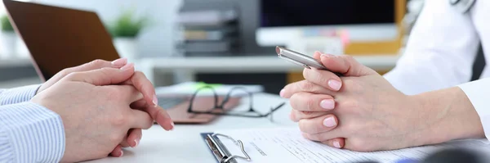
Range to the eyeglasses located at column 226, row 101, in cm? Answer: about 106.6 centimeters
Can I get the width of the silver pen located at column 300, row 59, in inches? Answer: about 0.5 inches
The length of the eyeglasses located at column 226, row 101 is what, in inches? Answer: about 5.6 inches
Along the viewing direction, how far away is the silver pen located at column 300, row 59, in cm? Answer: about 71.7 centimeters
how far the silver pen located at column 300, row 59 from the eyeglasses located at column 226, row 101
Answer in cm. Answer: about 36.5 centimeters
